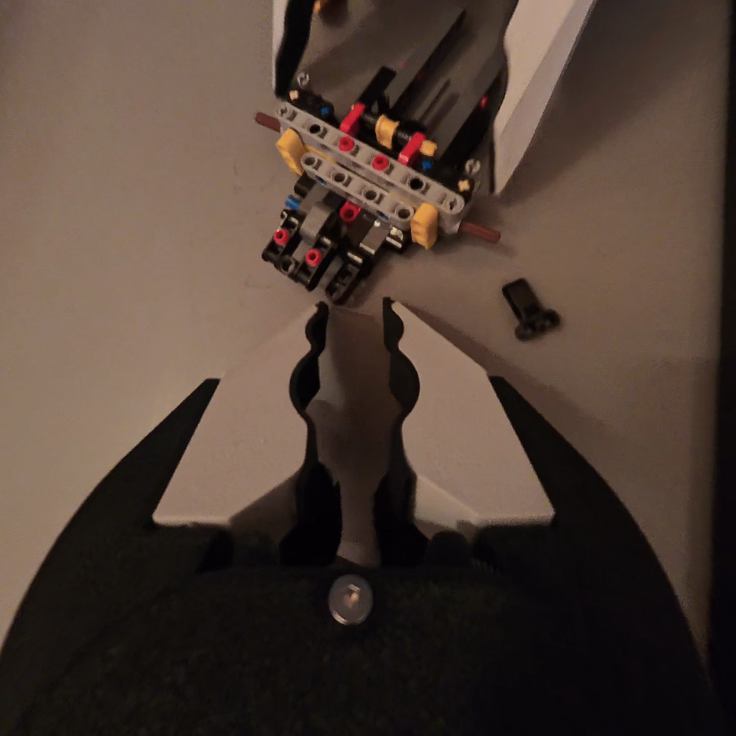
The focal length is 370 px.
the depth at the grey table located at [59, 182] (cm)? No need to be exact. 18 cm.
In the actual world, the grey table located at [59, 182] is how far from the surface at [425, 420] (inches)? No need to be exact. 9 in.
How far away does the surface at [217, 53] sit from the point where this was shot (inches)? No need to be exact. 7 in.
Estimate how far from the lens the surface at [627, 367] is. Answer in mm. 144 mm.
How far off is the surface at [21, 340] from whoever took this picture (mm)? 169 mm.
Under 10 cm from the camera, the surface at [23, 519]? No.
